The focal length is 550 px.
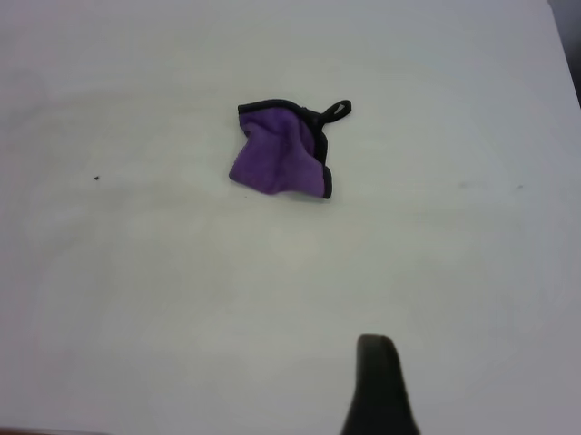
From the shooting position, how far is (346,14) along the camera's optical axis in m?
0.691

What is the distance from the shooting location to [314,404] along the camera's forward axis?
17.66 inches

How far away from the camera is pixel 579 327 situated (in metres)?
0.487

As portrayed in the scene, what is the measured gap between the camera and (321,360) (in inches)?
18.40

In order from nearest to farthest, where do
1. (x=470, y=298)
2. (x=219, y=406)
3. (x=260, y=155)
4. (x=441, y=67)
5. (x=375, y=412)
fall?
1. (x=375, y=412)
2. (x=219, y=406)
3. (x=470, y=298)
4. (x=260, y=155)
5. (x=441, y=67)

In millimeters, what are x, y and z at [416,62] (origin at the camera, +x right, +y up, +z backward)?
(153, 189, -652)

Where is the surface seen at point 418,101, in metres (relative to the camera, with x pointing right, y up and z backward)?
(0.149, 0.135, -0.620)

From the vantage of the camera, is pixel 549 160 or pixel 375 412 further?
pixel 549 160

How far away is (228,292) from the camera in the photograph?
49.7cm

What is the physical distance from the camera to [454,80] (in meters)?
0.638

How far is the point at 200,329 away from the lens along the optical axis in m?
0.479

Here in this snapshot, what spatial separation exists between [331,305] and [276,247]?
77mm

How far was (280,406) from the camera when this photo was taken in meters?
0.447

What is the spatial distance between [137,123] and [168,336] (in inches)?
9.64

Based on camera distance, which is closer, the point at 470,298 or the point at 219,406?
the point at 219,406

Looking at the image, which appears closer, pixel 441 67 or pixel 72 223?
pixel 72 223

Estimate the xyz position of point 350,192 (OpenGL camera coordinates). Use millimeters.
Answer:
(66, 30, -556)

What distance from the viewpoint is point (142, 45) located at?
65.7 centimetres

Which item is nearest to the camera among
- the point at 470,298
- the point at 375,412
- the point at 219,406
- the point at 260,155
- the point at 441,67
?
the point at 375,412

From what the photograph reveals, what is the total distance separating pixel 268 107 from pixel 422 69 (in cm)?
20.0

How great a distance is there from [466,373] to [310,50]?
0.403 meters

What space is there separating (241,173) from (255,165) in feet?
0.055

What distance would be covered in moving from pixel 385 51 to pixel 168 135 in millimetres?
277
